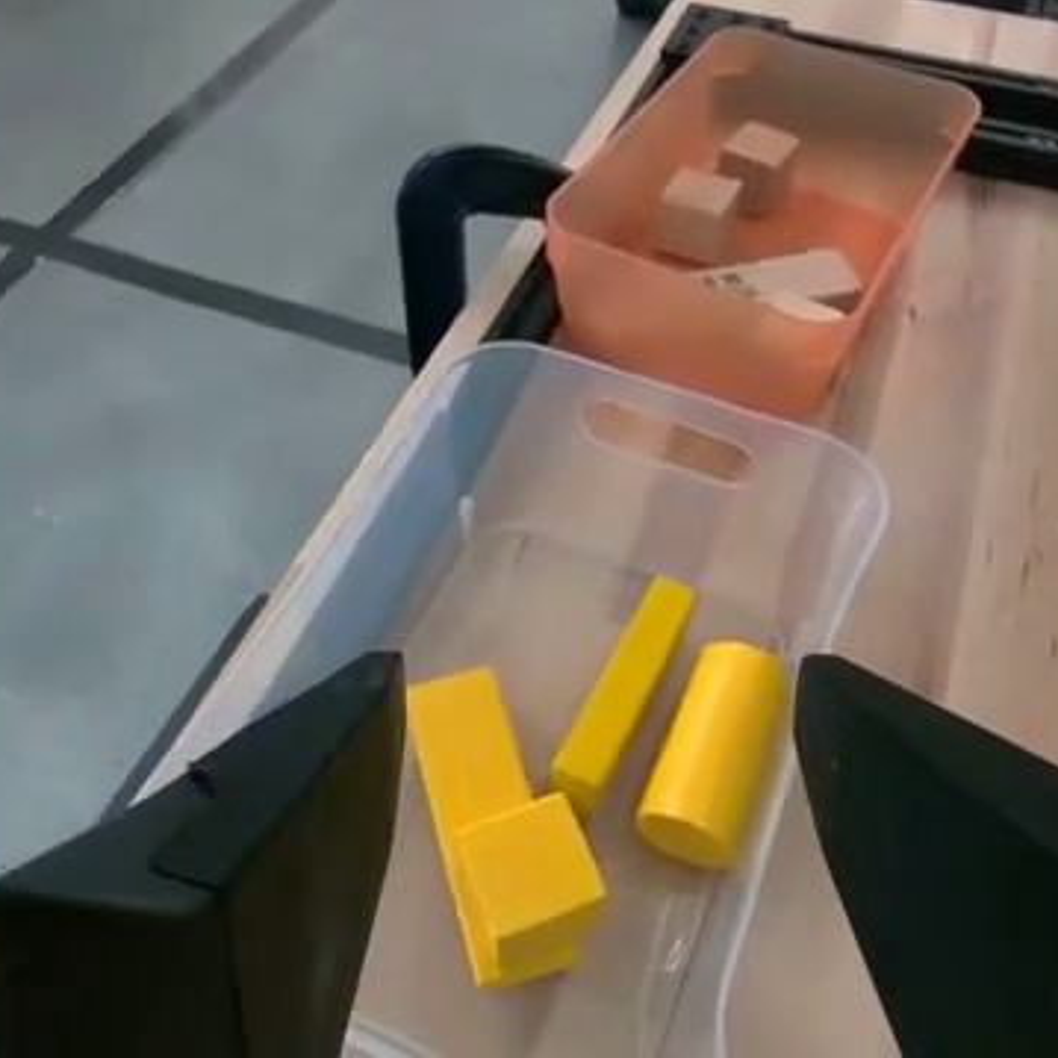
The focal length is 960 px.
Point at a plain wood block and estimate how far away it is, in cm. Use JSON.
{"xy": [764, 148], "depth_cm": 46.0}
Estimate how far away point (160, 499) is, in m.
1.456
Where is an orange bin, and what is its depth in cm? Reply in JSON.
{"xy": [882, 119], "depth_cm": 45.1}
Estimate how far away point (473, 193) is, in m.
0.433
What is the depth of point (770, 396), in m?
0.377
